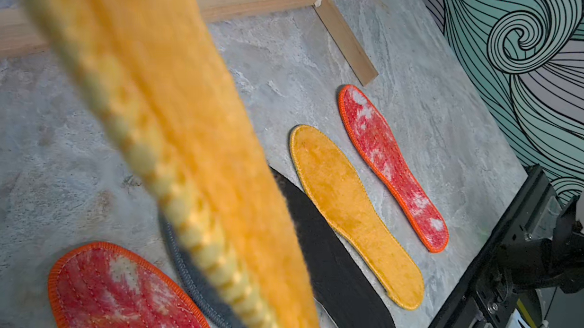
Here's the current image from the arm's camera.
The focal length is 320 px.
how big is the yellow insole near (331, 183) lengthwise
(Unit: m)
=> Roughly 0.239 m.
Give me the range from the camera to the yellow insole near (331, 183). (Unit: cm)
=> Roughly 35.9 cm.
